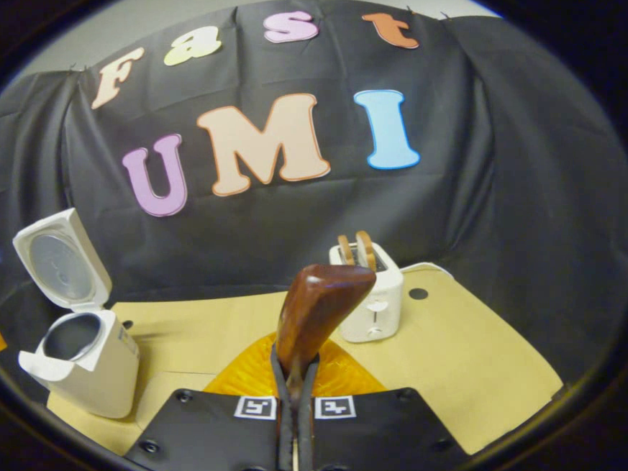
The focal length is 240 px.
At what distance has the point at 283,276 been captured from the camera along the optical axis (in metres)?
0.763

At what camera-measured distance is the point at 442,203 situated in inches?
26.86

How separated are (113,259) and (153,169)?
0.443 meters

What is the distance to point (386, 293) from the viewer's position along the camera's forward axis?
1.268 ft

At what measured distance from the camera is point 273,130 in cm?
61.4

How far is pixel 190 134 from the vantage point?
22.90 inches

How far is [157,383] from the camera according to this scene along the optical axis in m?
0.298

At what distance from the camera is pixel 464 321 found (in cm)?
43.0

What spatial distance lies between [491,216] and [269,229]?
817 mm

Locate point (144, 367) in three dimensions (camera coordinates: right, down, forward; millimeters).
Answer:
(-384, 349, 333)

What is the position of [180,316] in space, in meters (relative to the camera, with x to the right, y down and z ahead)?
(-0.384, 0.266, 0.549)

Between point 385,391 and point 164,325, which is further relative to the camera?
point 164,325

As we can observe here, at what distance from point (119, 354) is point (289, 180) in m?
0.672

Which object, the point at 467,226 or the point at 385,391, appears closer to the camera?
the point at 385,391

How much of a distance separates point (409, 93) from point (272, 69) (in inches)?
18.07

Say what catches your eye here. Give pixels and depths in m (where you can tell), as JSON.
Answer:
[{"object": "wooden spoon", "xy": [317, 315], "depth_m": 0.080}, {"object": "bench", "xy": [469, 363]}]

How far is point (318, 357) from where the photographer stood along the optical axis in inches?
3.85

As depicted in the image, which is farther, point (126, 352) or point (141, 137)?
point (141, 137)
